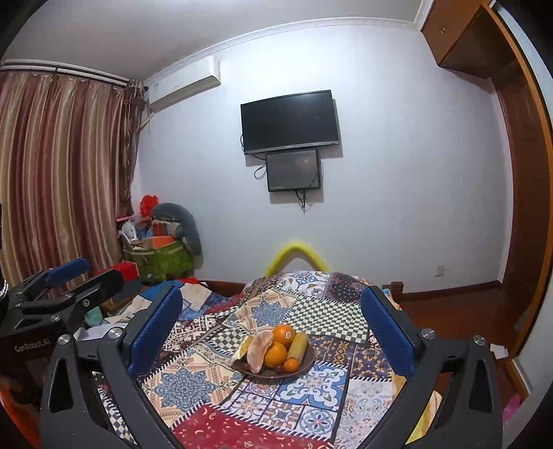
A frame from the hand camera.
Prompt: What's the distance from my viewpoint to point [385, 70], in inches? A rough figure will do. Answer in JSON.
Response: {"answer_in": 46}

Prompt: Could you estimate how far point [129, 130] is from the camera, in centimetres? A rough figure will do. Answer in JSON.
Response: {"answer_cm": 177}

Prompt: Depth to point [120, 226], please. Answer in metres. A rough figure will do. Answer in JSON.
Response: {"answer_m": 1.76}

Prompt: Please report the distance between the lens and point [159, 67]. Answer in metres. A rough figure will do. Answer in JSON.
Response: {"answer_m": 1.62}

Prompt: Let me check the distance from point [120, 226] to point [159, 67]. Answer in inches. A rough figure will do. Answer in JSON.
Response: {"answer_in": 71}

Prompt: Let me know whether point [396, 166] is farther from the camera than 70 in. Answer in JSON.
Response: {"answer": false}

